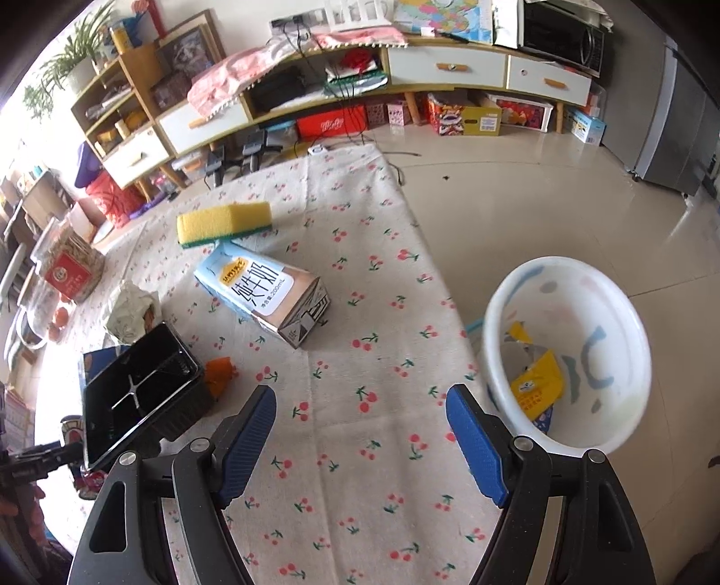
### How distant is point column 414, row 87 from point column 333, row 219 (millimetres)? Roughly is fine.
924

### Tell me the distance from the viewpoint to point column 414, row 87. I need it in millimetres. Roughly is fine.
751

### Depth reading at point column 316, row 179 (millimetres)? Roughly is fine.
297

### I want to know how far point column 440, row 492 is from the camera. I need it in millimetres. Roughly is fine.
145

### please estimate depth for point column 528, row 197
I need it in millimetres. Roughly is fine.
672

### quick check: point column 287, row 455 or point column 498, row 212 closer to cam?
point column 287, row 455

### Range to point column 333, row 219 (millimetres)? Roughly is fine.
261

### What's the length of the vector from point column 316, row 179 to point column 440, row 492 (millimetres)? Roughly is fine.
329

